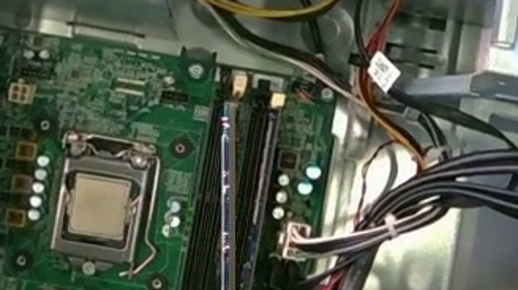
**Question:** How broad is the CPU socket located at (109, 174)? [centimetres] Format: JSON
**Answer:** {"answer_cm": 4.8}

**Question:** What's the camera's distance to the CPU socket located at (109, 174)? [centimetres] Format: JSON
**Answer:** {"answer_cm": 33.7}

